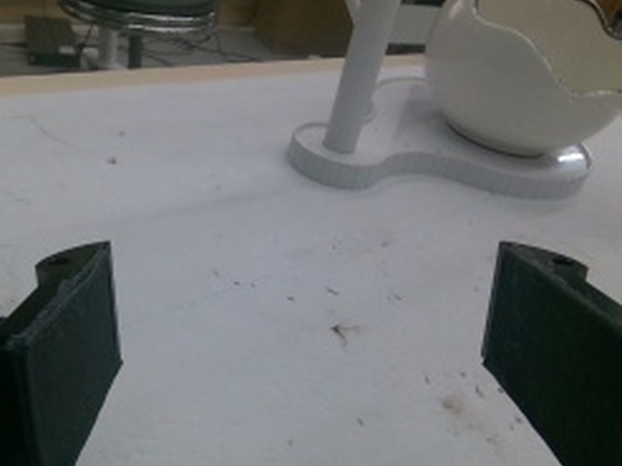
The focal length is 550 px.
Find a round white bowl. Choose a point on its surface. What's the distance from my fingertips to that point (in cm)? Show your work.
Where the fingertips would meet: pixel (301, 308), depth ~ 11.4 cm
Round white bowl: pixel (530, 69), depth ~ 31.5 cm
Forward = object depth - fingertip depth = 31.5 - 11.4 = 20.1 cm
Right of the fingertips ~ 15.0 cm
Down from the fingertips ~ -12.5 cm
Straight-line distance = sqrt(forward**2 + right**2 + down**2) = sqrt(20.1**2 + 15.0**2 + (-12.5)**2) = 28.0 cm
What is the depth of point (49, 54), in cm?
193.7
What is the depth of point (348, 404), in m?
0.194
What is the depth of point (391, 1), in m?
0.276
